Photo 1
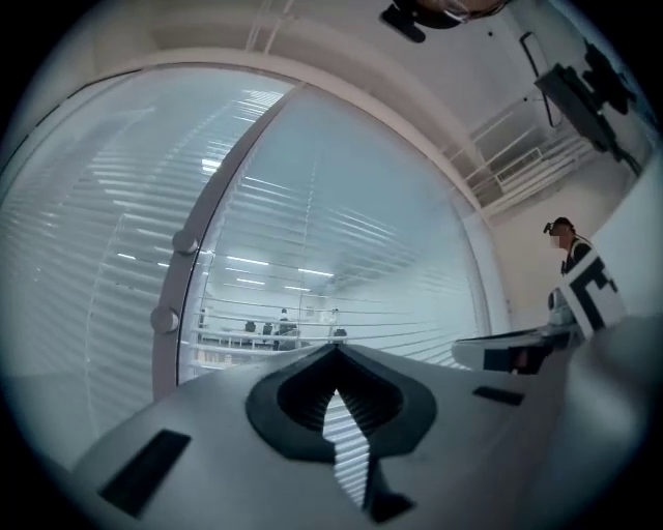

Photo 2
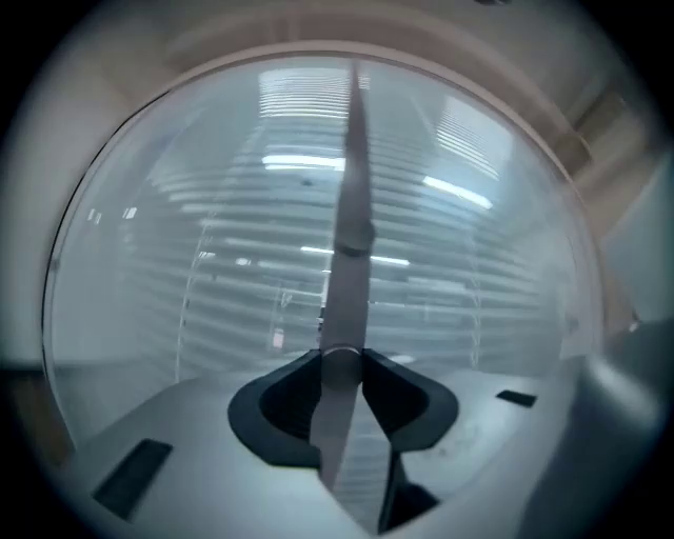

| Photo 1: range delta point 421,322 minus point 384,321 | 4 cm |
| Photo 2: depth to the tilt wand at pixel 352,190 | 13 cm |
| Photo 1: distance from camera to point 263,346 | 19 cm |
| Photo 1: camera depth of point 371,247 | 34 cm |
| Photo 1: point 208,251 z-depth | 19 cm |
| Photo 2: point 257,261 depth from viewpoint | 15 cm |
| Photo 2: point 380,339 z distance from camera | 15 cm |
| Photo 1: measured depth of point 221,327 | 17 cm |
